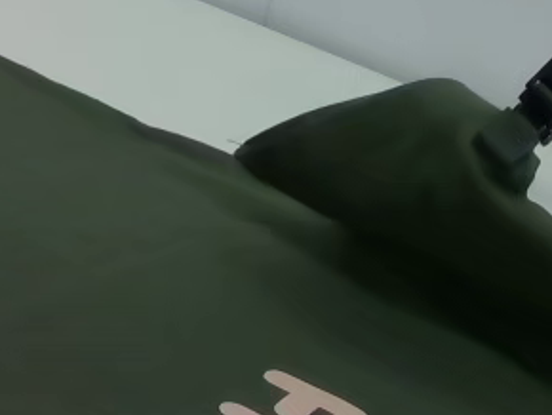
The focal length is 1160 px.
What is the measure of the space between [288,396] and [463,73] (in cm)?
52.6

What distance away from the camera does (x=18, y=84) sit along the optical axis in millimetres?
700

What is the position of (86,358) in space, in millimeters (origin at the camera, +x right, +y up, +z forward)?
(-70, -56, 434)

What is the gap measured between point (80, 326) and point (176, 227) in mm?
118

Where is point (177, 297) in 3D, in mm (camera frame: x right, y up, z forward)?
(-42, -38, 495)

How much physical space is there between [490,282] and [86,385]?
7.93 inches

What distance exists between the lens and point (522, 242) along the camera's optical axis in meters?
0.505

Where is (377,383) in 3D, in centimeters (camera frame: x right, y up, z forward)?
(4.0, -7.0, 46.8)

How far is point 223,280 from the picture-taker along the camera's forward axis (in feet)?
1.709

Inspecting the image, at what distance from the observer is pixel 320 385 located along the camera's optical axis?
457mm

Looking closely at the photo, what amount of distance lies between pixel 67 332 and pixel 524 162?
0.208 meters

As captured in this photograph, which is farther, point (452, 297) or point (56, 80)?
point (56, 80)

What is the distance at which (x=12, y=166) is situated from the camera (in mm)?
586

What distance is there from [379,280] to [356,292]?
18 mm

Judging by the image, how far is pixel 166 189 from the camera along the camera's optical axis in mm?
604

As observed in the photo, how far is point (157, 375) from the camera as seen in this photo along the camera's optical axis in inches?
17.13

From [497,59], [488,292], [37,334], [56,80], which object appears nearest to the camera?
[37,334]

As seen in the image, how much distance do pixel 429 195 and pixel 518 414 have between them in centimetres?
10.6

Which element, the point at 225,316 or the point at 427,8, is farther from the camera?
the point at 427,8

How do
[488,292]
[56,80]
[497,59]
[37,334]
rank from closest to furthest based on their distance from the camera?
1. [37,334]
2. [488,292]
3. [56,80]
4. [497,59]

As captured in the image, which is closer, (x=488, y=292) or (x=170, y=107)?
(x=488, y=292)

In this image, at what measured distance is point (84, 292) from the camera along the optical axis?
1.577 ft

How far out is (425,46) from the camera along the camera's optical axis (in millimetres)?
928
